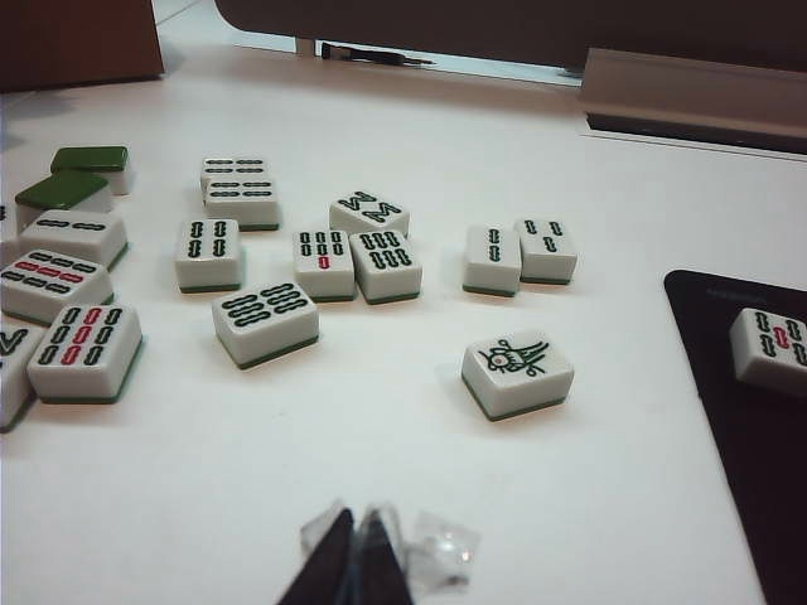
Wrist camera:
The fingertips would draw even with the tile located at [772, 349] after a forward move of 176 mm.
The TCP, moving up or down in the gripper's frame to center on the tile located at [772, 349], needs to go 79 mm down.
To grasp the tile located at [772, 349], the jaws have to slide right.
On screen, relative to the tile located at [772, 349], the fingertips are lower.
